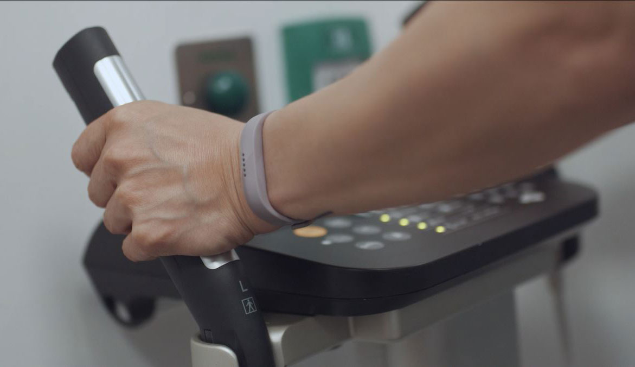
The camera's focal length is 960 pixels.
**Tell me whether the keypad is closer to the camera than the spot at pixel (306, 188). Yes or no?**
no

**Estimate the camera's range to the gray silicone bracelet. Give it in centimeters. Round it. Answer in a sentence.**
The scene depth at the gray silicone bracelet is 55 cm.

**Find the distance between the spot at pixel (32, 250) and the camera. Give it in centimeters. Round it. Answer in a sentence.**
The estimated depth of the spot at pixel (32, 250) from the camera is 69 cm.

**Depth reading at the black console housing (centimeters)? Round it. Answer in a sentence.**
In camera coordinates, the black console housing has a depth of 59 cm.

